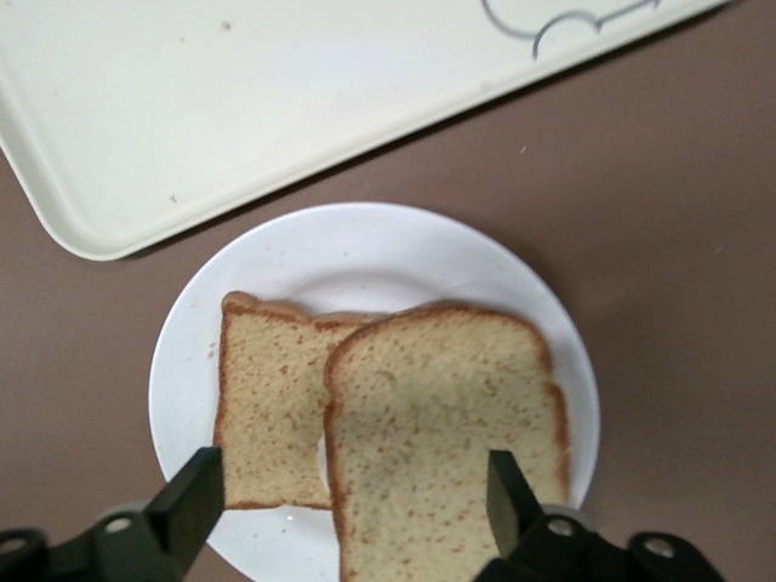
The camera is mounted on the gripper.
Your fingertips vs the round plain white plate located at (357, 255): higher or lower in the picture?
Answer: Lower.
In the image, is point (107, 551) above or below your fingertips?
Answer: Below.
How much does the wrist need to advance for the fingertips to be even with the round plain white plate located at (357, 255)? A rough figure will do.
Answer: About 7 cm.
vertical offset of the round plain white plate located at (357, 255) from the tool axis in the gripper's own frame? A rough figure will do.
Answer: 7 cm up.
